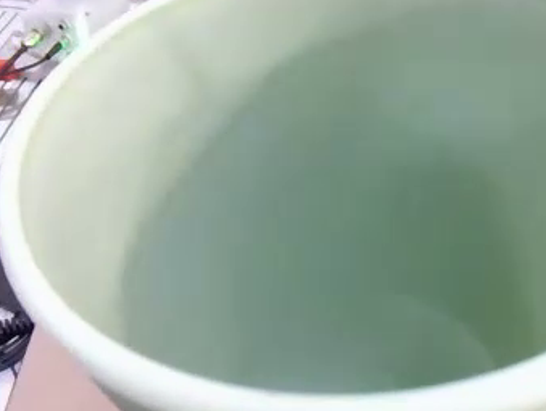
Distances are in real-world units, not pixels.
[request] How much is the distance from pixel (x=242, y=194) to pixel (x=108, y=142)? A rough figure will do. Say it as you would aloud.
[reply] four centimetres
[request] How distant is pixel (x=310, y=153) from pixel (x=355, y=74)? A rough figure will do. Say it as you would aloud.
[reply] two centimetres
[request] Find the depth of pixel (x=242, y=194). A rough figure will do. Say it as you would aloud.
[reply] thirteen centimetres
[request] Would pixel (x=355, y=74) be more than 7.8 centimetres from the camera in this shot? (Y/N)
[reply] Y
